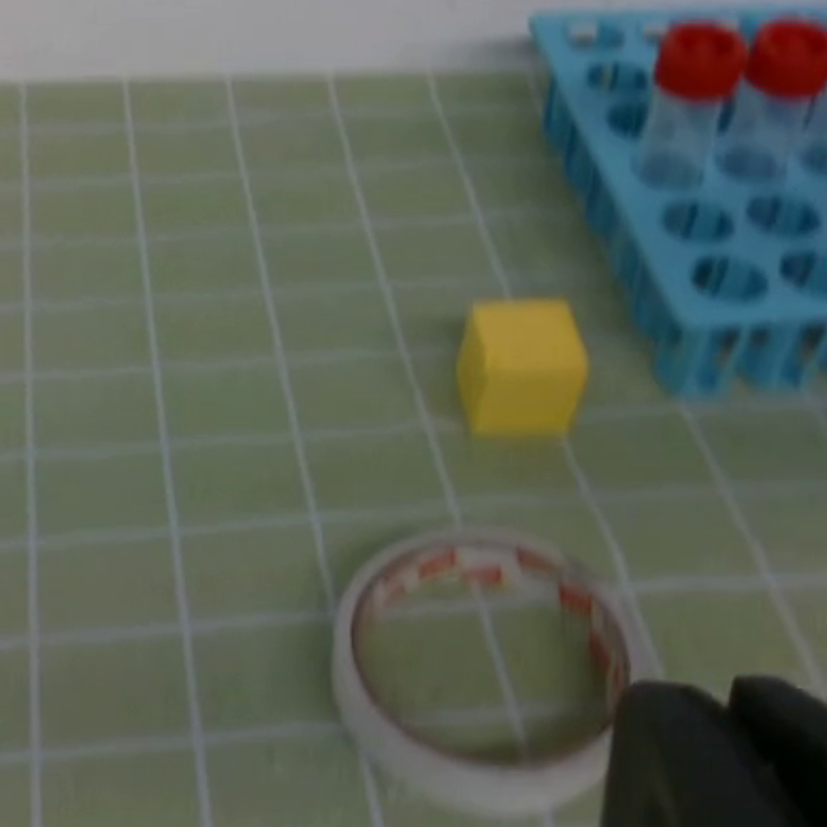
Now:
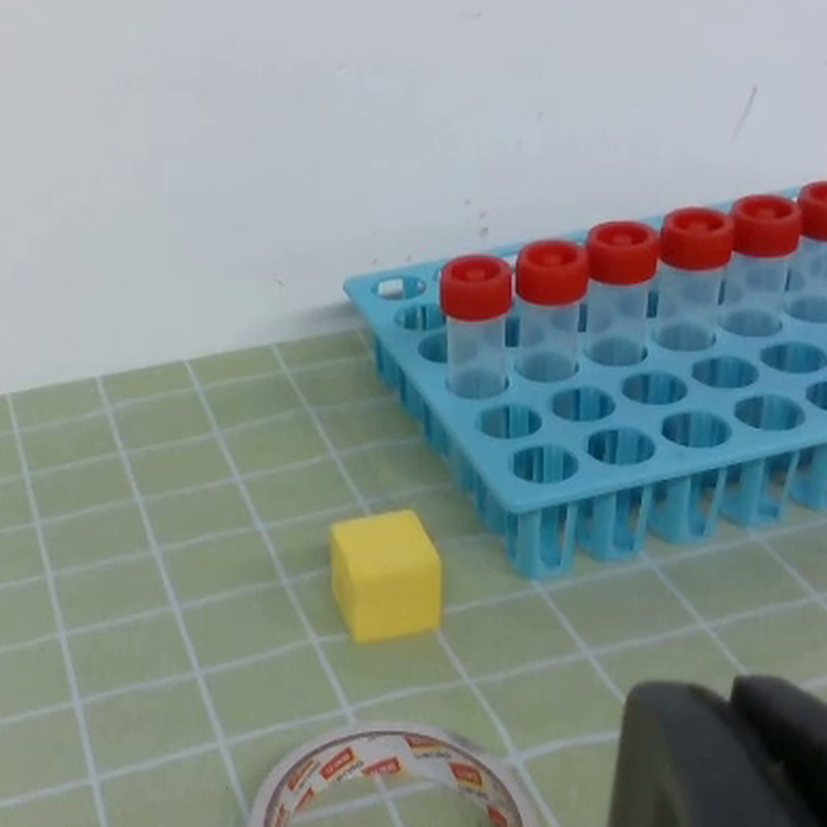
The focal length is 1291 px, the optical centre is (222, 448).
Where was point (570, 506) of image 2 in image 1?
[744, 330]
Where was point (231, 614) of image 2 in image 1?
[341, 379]
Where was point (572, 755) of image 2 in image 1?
[690, 600]
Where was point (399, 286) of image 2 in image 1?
[592, 32]
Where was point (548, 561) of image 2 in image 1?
[702, 382]
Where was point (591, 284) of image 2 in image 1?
out of view
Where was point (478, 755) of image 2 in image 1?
[592, 583]
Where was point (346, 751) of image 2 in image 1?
[449, 553]
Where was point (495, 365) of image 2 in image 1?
[694, 152]
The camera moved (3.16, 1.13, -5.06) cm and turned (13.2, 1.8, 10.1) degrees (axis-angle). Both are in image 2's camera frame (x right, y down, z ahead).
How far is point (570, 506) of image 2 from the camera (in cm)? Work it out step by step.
In image 1: (744, 330)
Lens distortion: small
Without the rotation = (744, 330) rotated by (-13.2, -1.8, -10.1) degrees = (694, 542)
Parallax in x = 694 − 570 = 124 px
Pixels from centre = 694 − 222 = 472 px
Depth = (focal length × move right − pixels from centre × move ahead) / parallax = (1291 × 3.16 − 472 × (-5.06)) / 124 = (4079.56 − (-2388.32)) / 124 = 6467.88 / 124 = 52.2 cm
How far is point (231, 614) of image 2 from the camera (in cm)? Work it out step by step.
In image 1: (341, 379)
Lens distortion: small
Without the rotation = (341, 379) rotated by (-13.2, -1.8, -10.1) degrees = (314, 661)
Parallax in x = 314 − 231 = 83 px
Pixels from centre = 314 − 222 = 92 px
Depth = (focal length × move right − pixels from centre × move ahead) / parallax = (1291 × 3.16 − 92 × (-5.06)) / 83 = (4079.56 − (-465.52)) / 83 = 4545.08 / 83 = 54.8 cm
